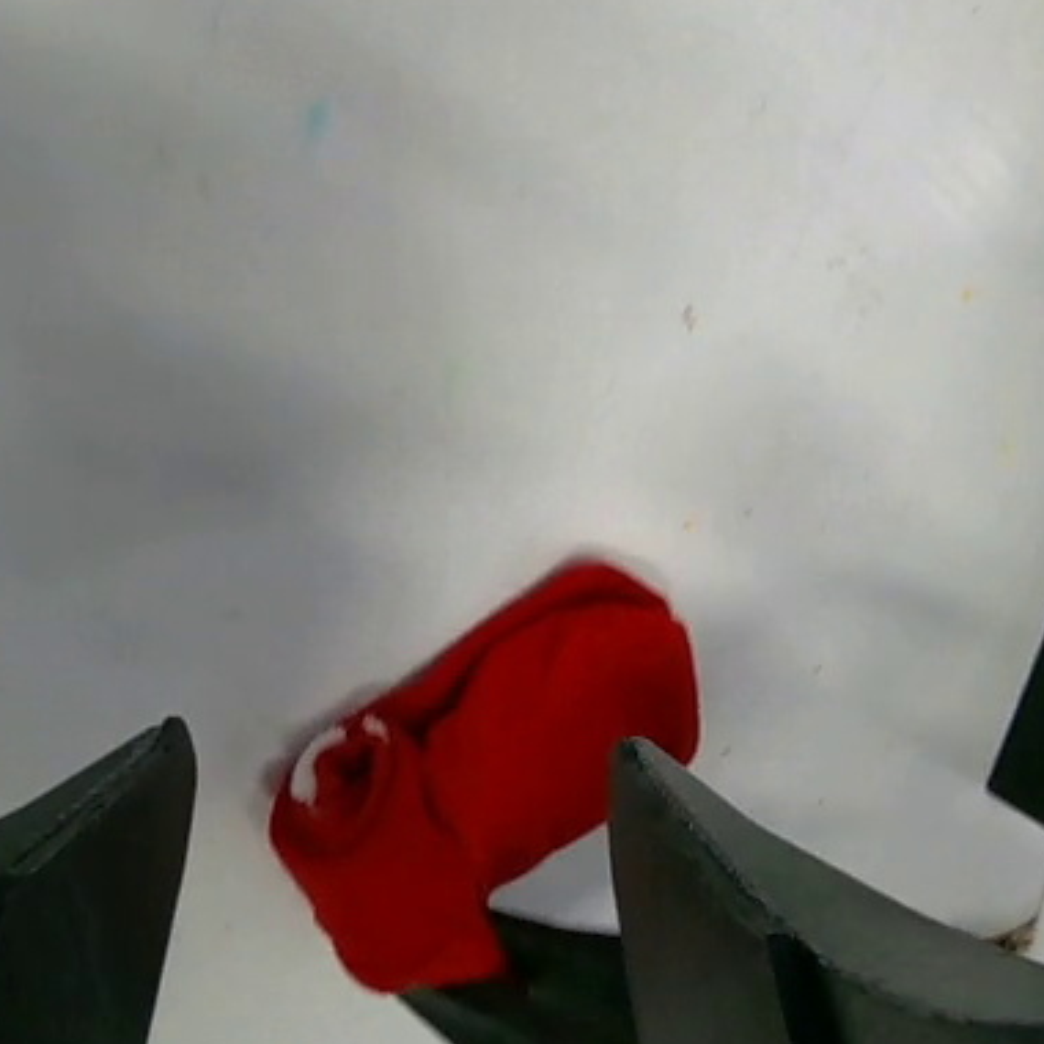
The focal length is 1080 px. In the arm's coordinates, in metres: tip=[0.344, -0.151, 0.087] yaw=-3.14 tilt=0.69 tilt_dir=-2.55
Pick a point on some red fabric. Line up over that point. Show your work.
Red fabric: pixel (465, 773)
Spot straight below the gripper: (188, 556)
Error right in the picture ≈ 0.056 m
Error up in the picture ≈ -0.067 m
Picture right, in the arm's axes = (cos(yaw), sin(yaw)) = (cos(-3.14), sin(-3.14)) = (-1.000, -0.002)
Picture up, in the arm's axes = (-sin(yaw), cos(yaw)) = (0.002, -1.000)
Move = error right × picture right + error up × picture up = 0.056 × (-1.000, -0.002) + (-0.067) × (0.002, -1.000) = (-0.056, 0.067) m
New position = tip + move = (0.344, -0.151) + (-0.056, 0.067) = (0.288, -0.084) m
Distance to move = √((-0.056)² + 0.067²) = 0.087 m
Already lined up (within 0.02 m)? 0.087 ≥ 0.02, so no
